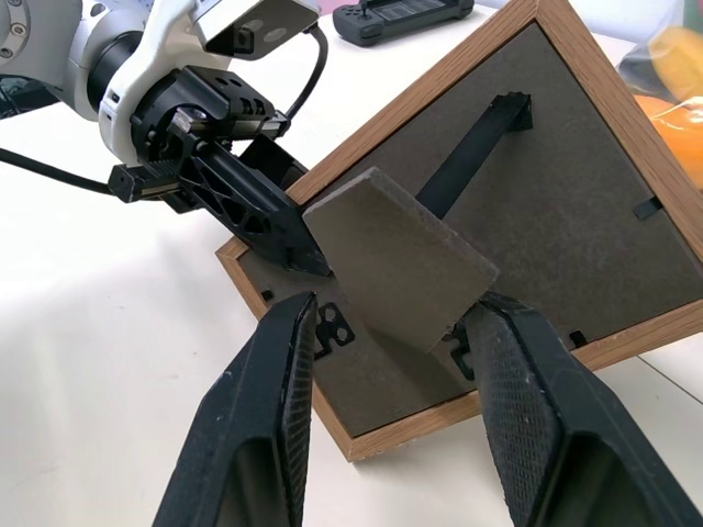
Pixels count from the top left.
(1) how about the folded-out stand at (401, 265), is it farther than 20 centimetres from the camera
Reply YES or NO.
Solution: NO.
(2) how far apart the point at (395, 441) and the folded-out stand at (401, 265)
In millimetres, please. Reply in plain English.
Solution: The 3D distance between the point at (395, 441) and the folded-out stand at (401, 265) comes to 109 millimetres.
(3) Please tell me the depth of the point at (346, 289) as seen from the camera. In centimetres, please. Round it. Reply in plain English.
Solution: From the lens, the point at (346, 289) is about 12 centimetres away.
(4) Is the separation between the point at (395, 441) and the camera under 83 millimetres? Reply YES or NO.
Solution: NO.
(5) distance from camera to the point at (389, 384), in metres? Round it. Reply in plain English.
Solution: In camera coordinates, the point at (389, 384) has a depth of 0.18 metres.
